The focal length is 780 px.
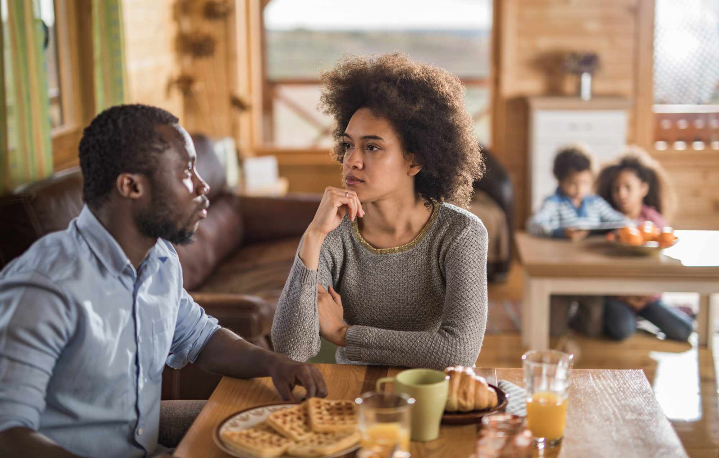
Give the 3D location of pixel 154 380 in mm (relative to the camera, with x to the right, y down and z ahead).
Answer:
(-363, 268, 1373)

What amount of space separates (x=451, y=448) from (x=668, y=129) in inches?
207

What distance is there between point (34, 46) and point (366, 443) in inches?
92.7

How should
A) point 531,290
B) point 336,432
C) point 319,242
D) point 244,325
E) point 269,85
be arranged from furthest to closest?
point 269,85 > point 531,290 > point 244,325 > point 319,242 > point 336,432

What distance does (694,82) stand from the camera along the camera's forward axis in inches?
227

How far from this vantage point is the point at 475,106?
22.9ft

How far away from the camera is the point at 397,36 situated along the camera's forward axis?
7047 millimetres

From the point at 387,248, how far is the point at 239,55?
4.37 metres

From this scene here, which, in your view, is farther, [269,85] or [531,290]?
[269,85]

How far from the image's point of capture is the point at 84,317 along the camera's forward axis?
1165 millimetres

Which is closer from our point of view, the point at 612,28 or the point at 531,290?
the point at 531,290

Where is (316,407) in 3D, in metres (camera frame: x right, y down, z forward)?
(-0.07, 0.27, 1.17)

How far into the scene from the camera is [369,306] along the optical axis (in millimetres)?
1747

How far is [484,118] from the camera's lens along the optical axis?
701cm

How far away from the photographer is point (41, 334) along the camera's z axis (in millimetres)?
1104

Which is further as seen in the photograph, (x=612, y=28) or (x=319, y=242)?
(x=612, y=28)

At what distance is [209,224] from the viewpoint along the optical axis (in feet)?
11.6

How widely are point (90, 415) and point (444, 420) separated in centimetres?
55

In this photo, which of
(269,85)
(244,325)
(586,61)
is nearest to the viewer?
(244,325)

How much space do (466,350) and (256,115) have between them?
187 inches

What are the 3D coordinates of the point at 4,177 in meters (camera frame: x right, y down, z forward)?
(-1.22, -0.18, 2.67)

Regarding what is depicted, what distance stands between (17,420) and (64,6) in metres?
2.93

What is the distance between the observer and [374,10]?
6.66 metres
